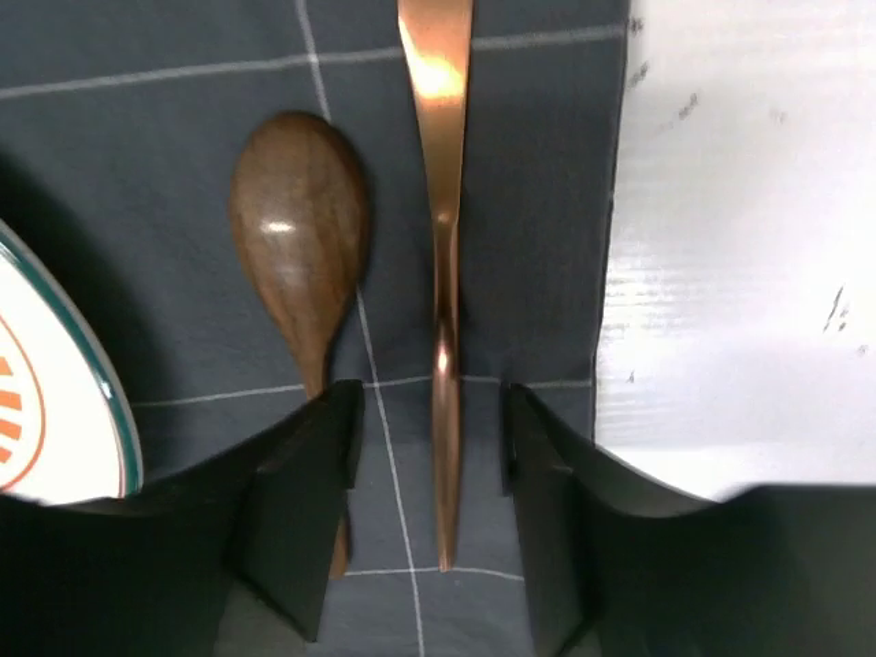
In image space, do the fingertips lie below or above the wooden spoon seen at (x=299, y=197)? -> below
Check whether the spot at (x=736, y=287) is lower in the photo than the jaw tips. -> no
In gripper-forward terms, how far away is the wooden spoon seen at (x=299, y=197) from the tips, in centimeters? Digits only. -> 1.9
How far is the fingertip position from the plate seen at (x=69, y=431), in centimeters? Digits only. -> 11.1
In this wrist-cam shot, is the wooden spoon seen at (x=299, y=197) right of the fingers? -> no
